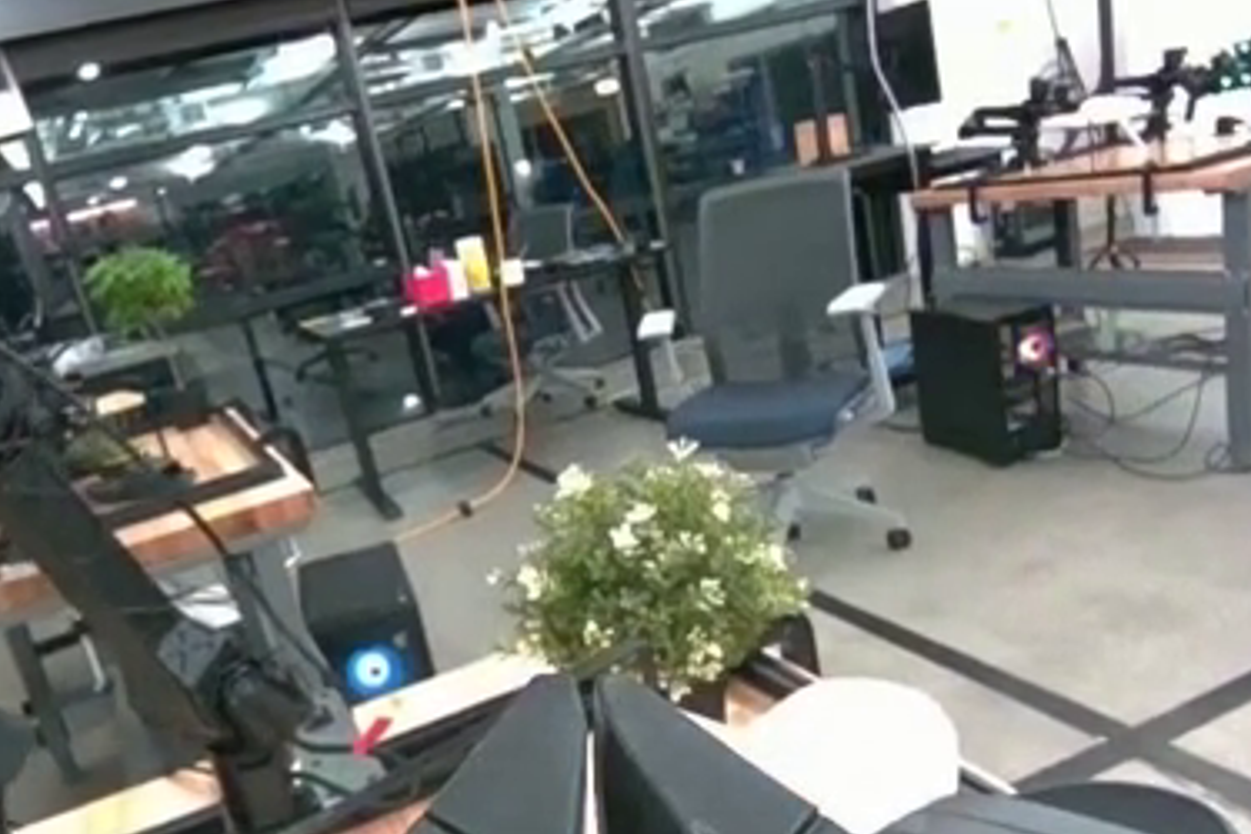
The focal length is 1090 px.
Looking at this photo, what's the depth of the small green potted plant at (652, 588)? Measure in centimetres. 63.5
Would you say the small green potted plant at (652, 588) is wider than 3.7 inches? Yep.
